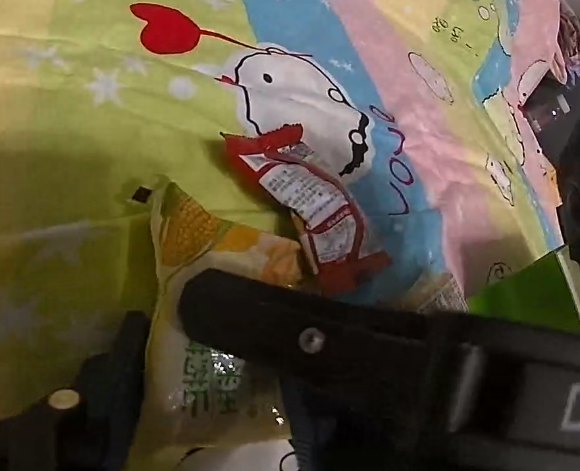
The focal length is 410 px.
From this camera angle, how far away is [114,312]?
11.1 cm

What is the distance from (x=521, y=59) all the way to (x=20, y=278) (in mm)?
842

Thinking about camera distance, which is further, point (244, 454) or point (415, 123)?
point (415, 123)

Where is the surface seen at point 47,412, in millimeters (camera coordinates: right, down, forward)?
(-48, 37, 66)

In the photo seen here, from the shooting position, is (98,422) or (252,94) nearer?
(98,422)

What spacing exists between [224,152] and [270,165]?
1.01 inches

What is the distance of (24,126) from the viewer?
0.112 metres

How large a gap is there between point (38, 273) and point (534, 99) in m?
0.921

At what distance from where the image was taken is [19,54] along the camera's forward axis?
12.0 centimetres

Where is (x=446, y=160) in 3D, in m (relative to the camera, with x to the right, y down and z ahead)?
(0.136, -0.062, 0.325)

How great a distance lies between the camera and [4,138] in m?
0.106

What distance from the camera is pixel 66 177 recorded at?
116 millimetres

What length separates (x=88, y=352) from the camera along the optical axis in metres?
0.101

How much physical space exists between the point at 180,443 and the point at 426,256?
0.604 ft

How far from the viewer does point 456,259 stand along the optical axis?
261mm

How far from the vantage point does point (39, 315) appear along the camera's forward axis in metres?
0.095

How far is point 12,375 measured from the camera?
0.275 ft

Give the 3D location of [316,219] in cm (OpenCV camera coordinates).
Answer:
(1.0, -0.6, 14.7)

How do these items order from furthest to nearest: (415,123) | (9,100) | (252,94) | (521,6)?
1. (521,6)
2. (415,123)
3. (252,94)
4. (9,100)

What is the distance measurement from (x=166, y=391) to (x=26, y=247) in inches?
2.33

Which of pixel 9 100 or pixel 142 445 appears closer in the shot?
pixel 142 445

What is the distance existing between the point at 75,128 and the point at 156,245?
0.056 m

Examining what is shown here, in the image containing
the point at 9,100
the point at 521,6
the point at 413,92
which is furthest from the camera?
the point at 521,6
